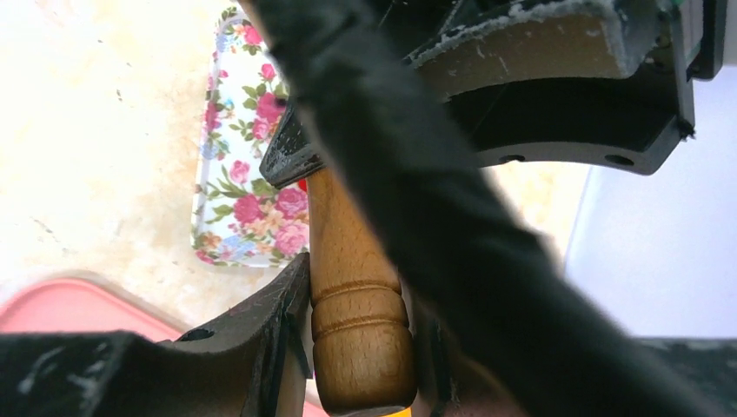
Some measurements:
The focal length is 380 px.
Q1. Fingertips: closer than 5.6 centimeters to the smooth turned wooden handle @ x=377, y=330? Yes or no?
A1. no

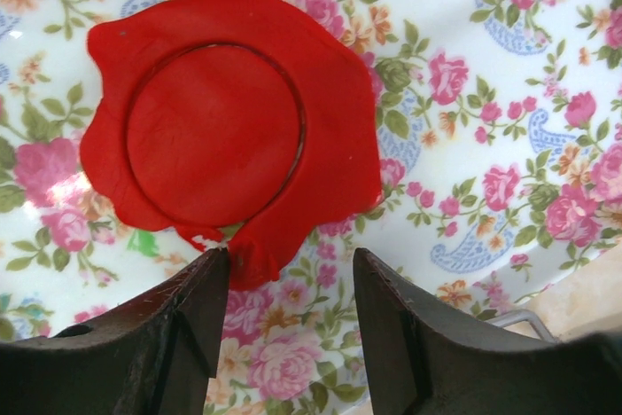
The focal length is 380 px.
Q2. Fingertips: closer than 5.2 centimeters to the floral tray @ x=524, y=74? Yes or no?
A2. no

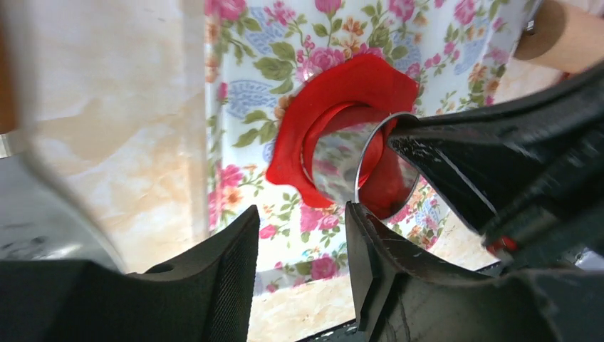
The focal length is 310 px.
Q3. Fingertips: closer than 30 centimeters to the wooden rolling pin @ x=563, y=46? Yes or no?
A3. yes

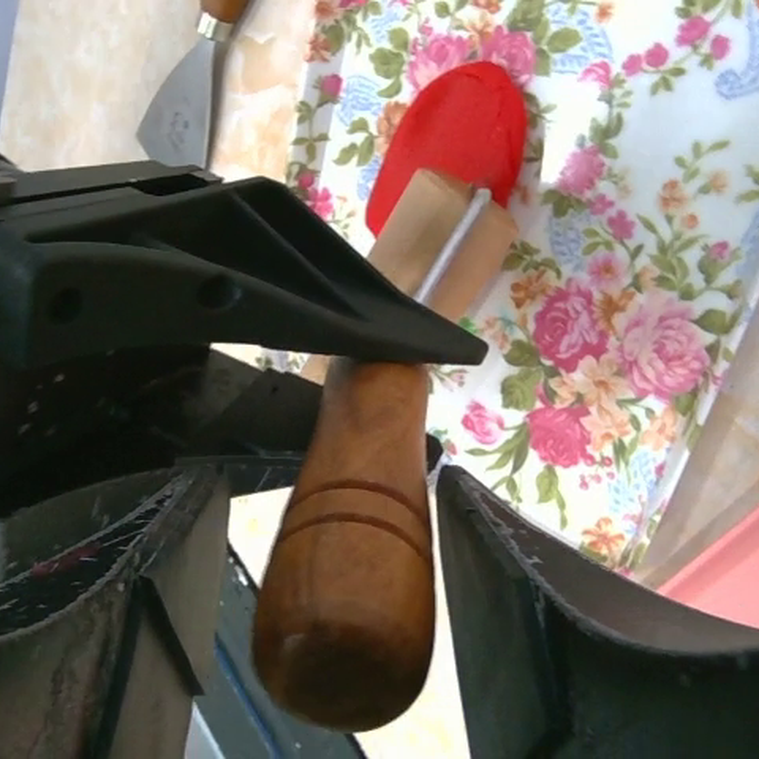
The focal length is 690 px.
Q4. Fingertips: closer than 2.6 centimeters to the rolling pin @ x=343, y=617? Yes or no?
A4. no

